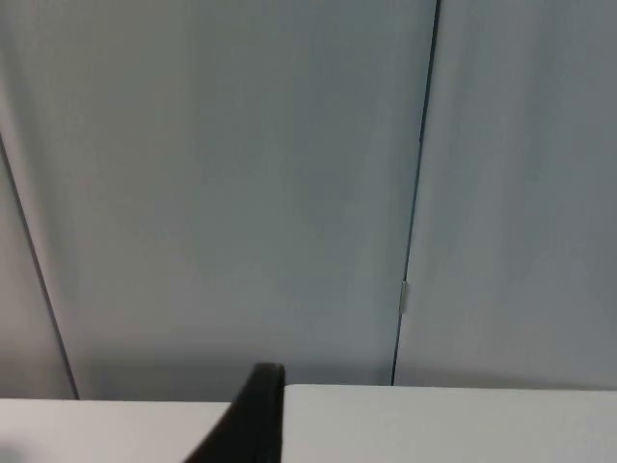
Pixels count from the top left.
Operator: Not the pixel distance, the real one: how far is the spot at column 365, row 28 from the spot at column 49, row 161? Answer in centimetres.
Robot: 33.4
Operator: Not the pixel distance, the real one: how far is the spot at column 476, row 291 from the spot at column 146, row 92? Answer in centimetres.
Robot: 41.1
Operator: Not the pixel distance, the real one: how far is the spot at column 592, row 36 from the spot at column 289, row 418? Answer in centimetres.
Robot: 49.2
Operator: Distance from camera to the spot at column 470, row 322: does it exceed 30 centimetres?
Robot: yes
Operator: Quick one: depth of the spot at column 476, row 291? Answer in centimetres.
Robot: 66.9
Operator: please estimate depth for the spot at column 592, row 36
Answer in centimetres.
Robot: 50.7
